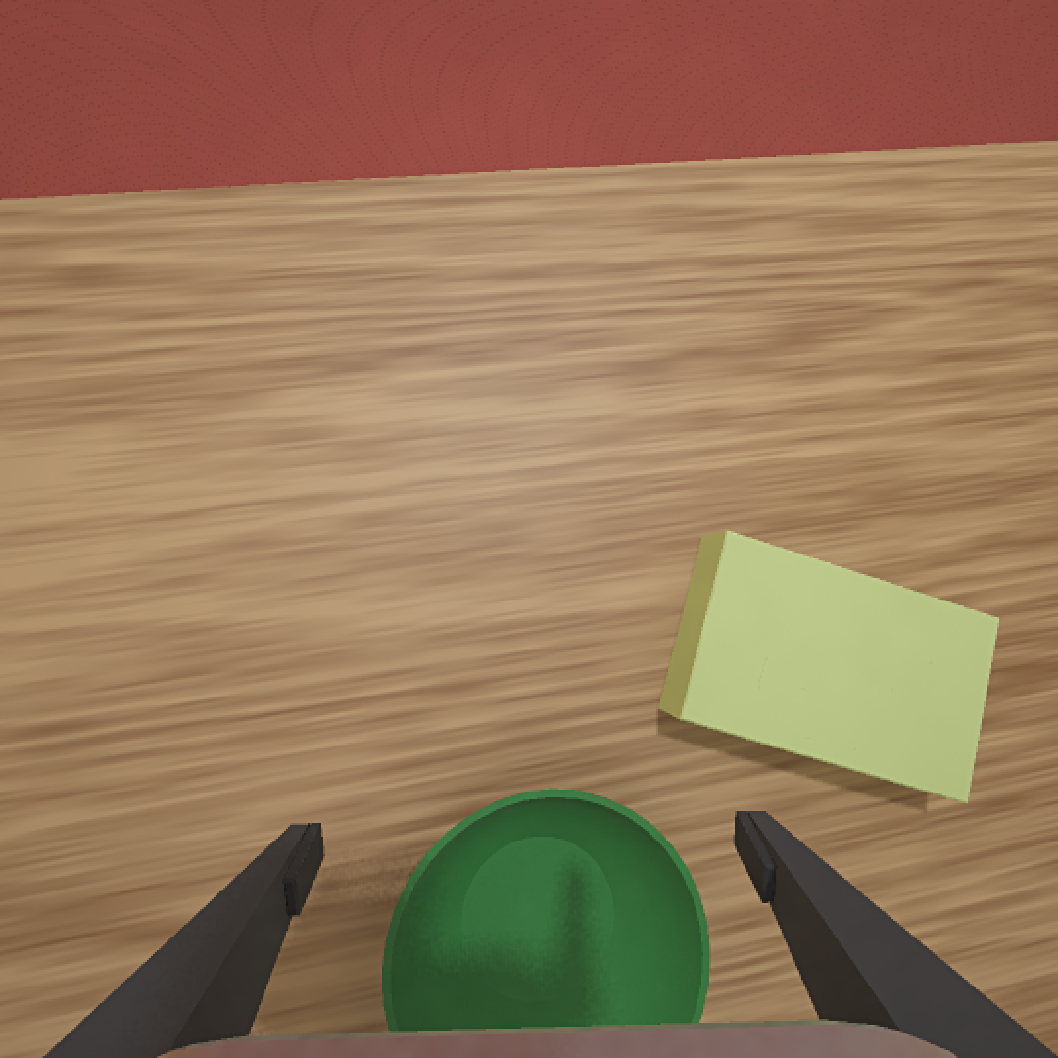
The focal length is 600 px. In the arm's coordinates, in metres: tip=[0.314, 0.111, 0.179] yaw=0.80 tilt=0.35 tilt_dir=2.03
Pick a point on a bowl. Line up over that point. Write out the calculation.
Bowl: pixel (547, 923)
Spot straight below the gripper: (486, 710)
Gap right in the image ~ 0.024 m
Gap up in the image ~ -0.087 m
Image right, in the arm's axes = (cos(yaw), sin(yaw)) = (cos(0.80), sin(0.80)) = (0.697, 0.717)
Image up, in the arm's axes = (-sin(yaw), cos(yaw)) = (-0.717, 0.697)
Move = gap right * image right + gap up * image up = 0.024 * (0.697, 0.717) + (-0.087) * (-0.717, 0.697) = (0.079, -0.043) m
Goal = tip + move = (0.314, 0.111) + (0.079, -0.043) = (0.393, 0.068) m
Distance to move = sqrt(0.079**2 + (-0.043)**2) = 0.090 m
Lined up already (within 0.02 m)? 0.090 >= 0.02, so no
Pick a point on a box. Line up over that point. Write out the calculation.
Box: pixel (831, 665)
Spot straight below the gripper: (486, 710)
Gap right in the image ~ 0.144 m
Gap up in the image ~ 0.017 m
Image right, in the arm's axes = (cos(yaw), sin(yaw)) = (cos(0.80), sin(0.80)) = (0.697, 0.717)
Image up, in the arm's axes = (-sin(yaw), cos(yaw)) = (-0.717, 0.697)
Move = gap right * image right + gap up * image up = 0.144 * (0.697, 0.717) + 0.017 * (-0.717, 0.697) = (0.088, 0.115) m
Goal = tip + move = (0.314, 0.111) + (0.088, 0.115) = (0.402, 0.226) m
Distance to move = sqrt(0.088**2 + 0.115**2) = 0.145 m
Lined up already (within 0.02 m)? 0.145 >= 0.02, so no
